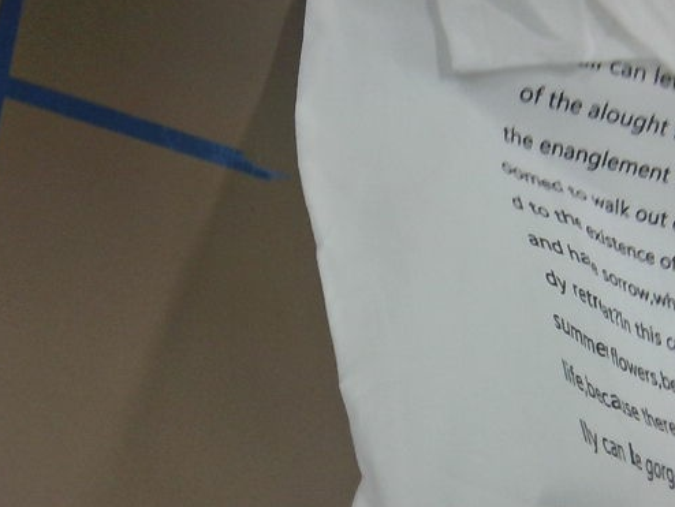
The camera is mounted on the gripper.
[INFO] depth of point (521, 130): 27.1 centimeters
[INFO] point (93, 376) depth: 33.7 centimeters
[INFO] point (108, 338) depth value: 33.3 centimeters
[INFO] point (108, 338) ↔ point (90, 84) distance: 12.7 centimeters
